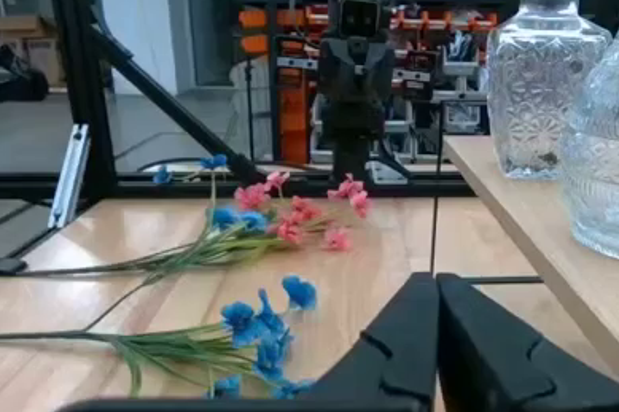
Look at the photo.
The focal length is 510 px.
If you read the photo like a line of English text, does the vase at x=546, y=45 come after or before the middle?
after
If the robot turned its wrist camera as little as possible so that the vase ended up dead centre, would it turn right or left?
right
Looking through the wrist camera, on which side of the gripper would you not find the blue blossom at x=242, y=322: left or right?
right
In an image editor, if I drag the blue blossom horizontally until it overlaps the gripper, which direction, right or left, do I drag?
right
